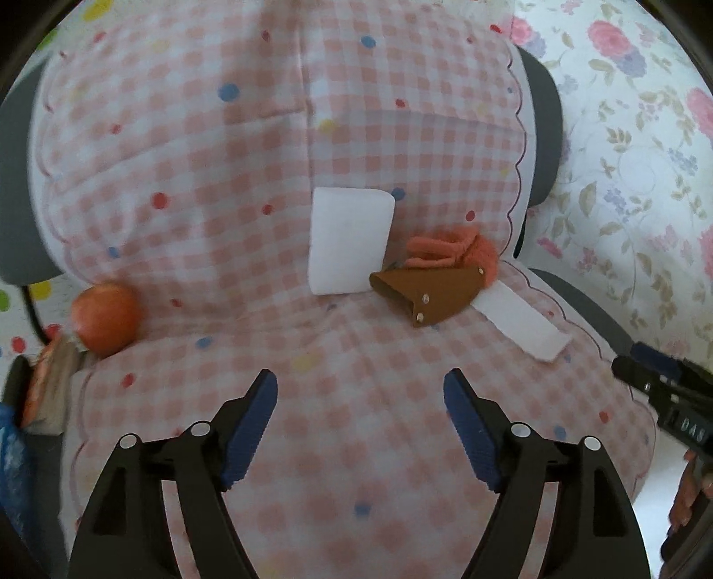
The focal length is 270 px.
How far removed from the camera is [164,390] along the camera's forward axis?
169 mm

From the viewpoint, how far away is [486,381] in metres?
0.21

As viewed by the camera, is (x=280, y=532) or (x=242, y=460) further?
(x=280, y=532)

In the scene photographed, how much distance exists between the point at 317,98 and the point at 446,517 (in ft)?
1.01

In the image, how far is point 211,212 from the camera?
0.19m

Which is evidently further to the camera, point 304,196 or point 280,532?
point 304,196

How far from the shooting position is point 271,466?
13.6 cm

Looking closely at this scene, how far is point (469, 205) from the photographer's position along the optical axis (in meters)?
0.30

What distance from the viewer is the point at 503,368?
8.61 inches

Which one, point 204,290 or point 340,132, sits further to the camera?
point 204,290

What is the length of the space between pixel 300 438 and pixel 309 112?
0.24m

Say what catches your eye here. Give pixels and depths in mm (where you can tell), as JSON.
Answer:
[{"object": "book", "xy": [49, 387]}, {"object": "blue basket", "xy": [11, 463]}, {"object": "pink checked chair seat", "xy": [356, 423], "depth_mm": 168}, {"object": "orange fruit", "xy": [107, 319]}]

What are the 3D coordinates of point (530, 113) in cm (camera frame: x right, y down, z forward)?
(23.1, -25.5, 24.8)

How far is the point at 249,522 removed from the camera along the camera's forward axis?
10.7 cm

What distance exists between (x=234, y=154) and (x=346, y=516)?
0.25 metres

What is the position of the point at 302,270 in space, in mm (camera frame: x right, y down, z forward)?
(-58, -34, 280)

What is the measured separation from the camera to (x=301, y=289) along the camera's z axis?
0.29 metres

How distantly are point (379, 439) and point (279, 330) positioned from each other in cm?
13.7
